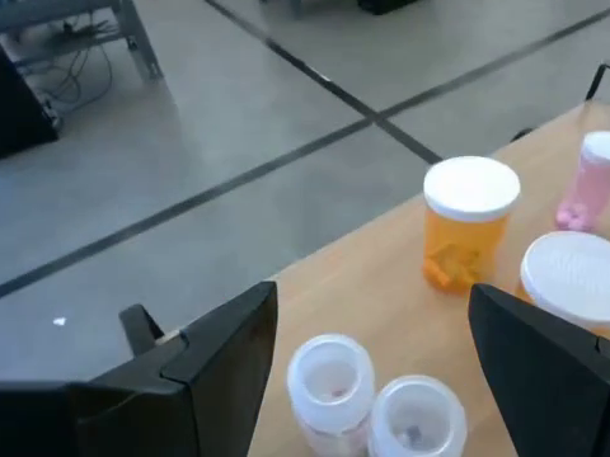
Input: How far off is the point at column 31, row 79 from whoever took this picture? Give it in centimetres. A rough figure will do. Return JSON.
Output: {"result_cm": 258}
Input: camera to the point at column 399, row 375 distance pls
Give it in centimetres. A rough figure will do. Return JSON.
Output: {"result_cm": 20}
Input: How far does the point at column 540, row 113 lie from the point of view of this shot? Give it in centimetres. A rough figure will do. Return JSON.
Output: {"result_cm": 191}
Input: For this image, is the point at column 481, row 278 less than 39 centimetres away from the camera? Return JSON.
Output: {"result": true}
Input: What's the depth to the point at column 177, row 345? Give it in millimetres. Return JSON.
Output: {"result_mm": 72}
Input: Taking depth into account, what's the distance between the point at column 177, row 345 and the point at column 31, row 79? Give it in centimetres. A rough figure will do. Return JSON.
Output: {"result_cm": 310}
